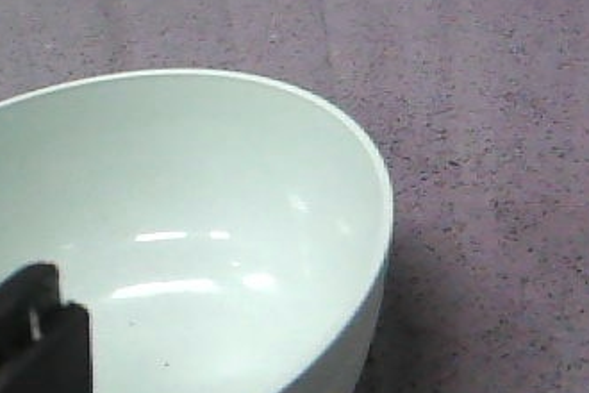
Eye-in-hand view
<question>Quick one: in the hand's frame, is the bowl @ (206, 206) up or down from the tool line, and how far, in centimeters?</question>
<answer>11.2 centimeters down</answer>
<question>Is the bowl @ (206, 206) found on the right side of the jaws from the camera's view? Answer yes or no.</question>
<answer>no</answer>
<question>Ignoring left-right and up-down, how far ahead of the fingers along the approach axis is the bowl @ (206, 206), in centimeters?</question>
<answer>23.4 centimeters</answer>
